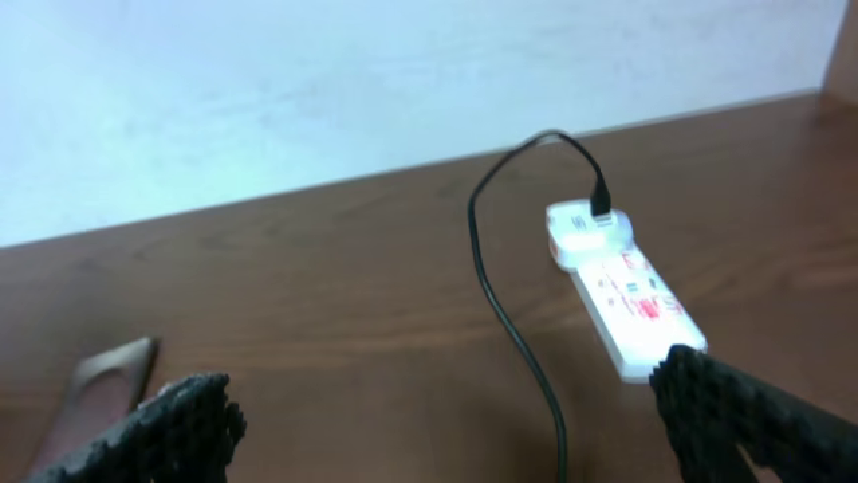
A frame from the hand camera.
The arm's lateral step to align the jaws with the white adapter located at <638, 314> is 6.5 in right.
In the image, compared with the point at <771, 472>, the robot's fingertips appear higher.
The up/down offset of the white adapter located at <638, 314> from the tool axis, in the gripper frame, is 4.8 in down.
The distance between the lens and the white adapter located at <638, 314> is 13.2 in.
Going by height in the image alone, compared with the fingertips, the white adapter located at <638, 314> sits higher.
